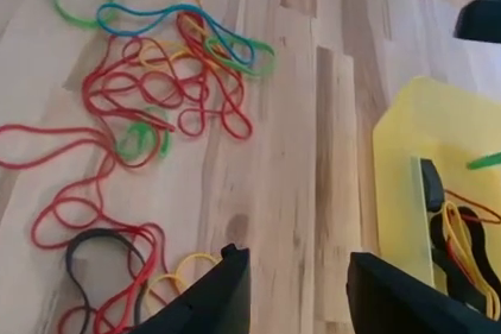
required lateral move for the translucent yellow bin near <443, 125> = right
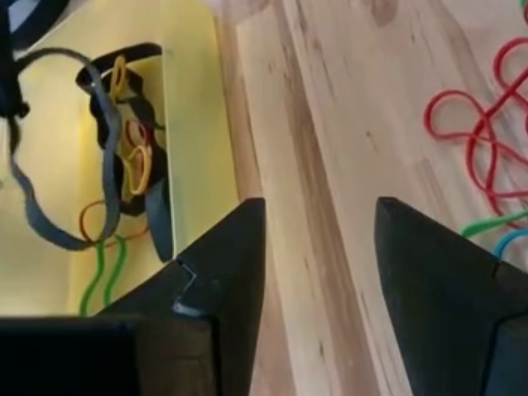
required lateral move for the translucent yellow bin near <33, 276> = left
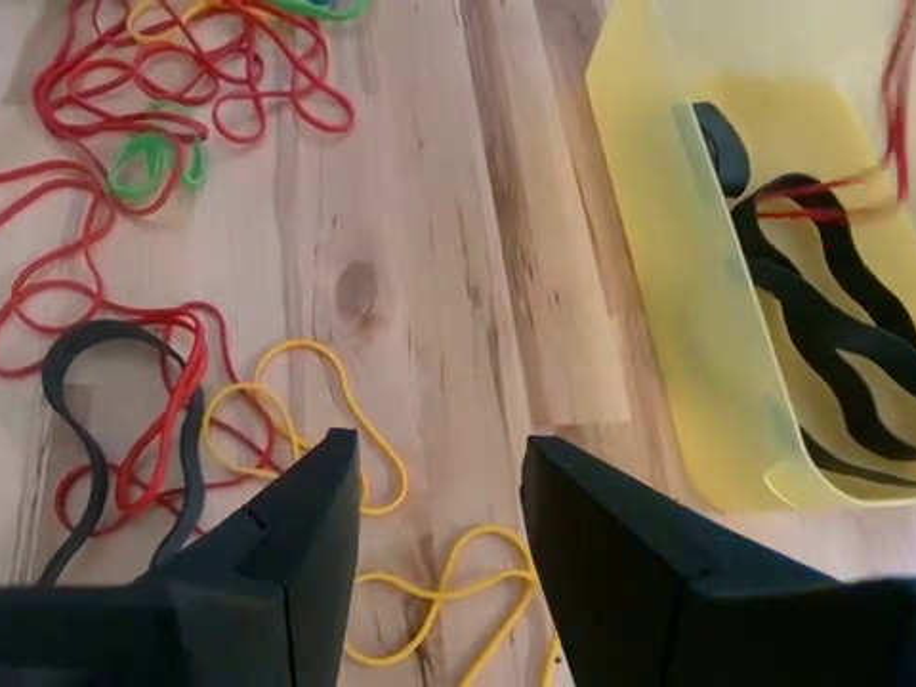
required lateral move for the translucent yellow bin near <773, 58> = right
